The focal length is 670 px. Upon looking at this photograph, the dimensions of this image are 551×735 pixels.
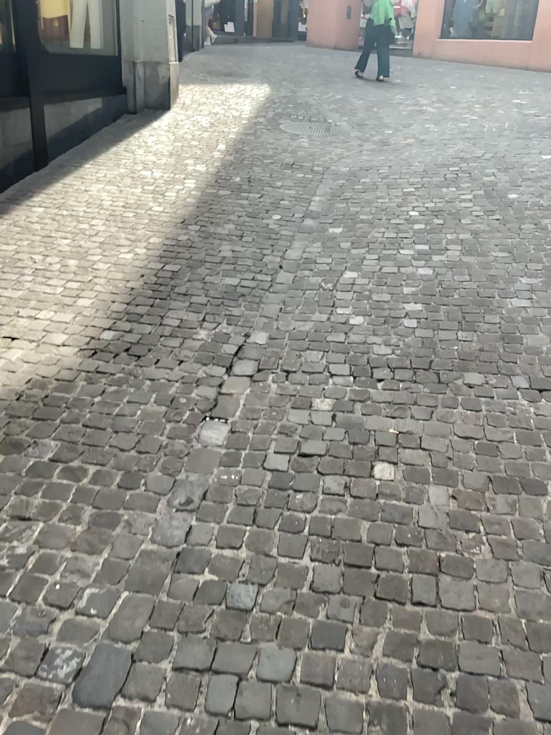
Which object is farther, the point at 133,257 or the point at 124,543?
the point at 133,257

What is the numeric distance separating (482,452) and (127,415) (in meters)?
1.37

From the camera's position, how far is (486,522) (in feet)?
7.08

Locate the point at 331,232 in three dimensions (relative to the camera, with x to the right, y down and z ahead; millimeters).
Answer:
(384, -919, 4564)

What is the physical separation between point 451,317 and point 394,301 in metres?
0.33

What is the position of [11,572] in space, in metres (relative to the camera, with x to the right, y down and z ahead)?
(-0.76, 0.59, 1.97)

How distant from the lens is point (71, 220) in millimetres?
4738

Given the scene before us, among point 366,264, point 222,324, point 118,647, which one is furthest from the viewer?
point 366,264

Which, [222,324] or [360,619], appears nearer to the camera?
[360,619]

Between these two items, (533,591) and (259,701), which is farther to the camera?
(533,591)

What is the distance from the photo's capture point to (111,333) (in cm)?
328

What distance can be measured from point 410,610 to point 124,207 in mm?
3914

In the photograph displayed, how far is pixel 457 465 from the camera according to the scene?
95.0 inches

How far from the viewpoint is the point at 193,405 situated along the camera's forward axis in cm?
277

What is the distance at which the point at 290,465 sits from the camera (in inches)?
96.1

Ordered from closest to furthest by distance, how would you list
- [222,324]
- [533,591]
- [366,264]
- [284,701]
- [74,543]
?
1. [284,701]
2. [533,591]
3. [74,543]
4. [222,324]
5. [366,264]

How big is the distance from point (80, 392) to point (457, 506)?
156 cm

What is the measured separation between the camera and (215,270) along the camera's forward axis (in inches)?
158

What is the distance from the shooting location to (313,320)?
3.46 m

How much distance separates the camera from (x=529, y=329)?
3.29 m

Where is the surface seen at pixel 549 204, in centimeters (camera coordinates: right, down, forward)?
(201, -120, 491)

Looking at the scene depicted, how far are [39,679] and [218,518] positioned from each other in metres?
0.70

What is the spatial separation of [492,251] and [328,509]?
260cm
